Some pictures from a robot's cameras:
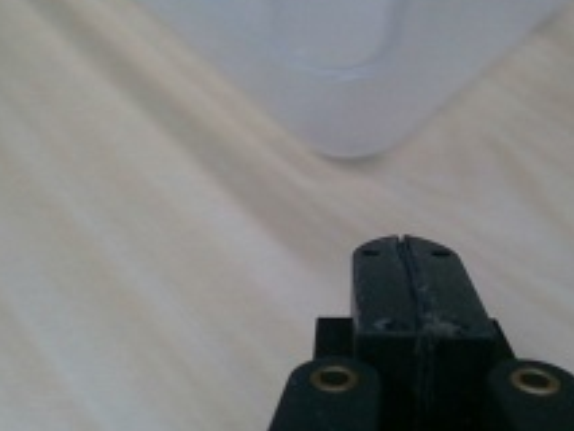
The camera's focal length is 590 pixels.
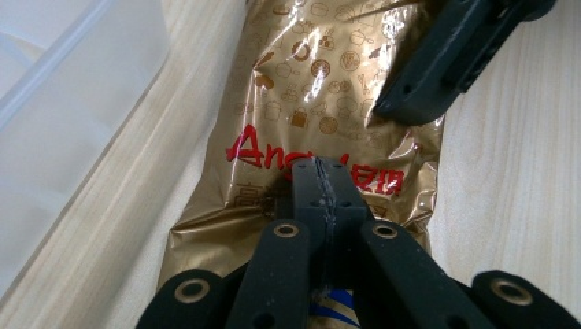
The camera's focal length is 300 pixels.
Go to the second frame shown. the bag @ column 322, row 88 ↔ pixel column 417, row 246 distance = 5.5 cm.
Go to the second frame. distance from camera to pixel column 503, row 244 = 12.1 cm.
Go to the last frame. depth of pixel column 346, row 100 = 9.5 cm.
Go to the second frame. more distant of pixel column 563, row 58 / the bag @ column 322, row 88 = Pixel column 563, row 58.
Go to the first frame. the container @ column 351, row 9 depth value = 23.7 cm.
